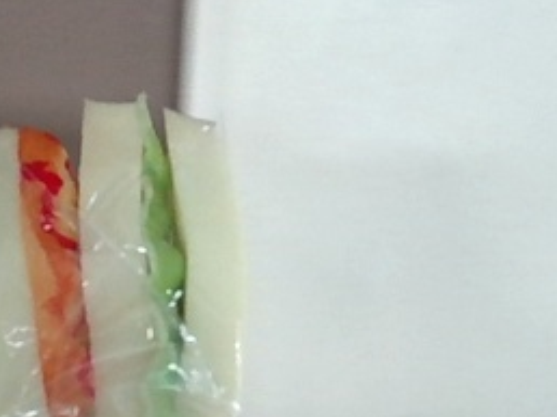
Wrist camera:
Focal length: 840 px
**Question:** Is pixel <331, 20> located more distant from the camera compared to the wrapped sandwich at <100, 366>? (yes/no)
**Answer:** Yes.

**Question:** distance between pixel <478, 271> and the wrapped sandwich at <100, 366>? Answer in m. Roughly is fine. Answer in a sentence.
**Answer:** The distance is about 0.21 meters.

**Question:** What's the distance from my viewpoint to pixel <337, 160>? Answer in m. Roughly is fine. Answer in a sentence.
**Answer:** Its depth is about 0.30 meters.

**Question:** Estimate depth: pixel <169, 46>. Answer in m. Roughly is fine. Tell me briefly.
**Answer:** Roughly 0.28 meters from the viewpoint.

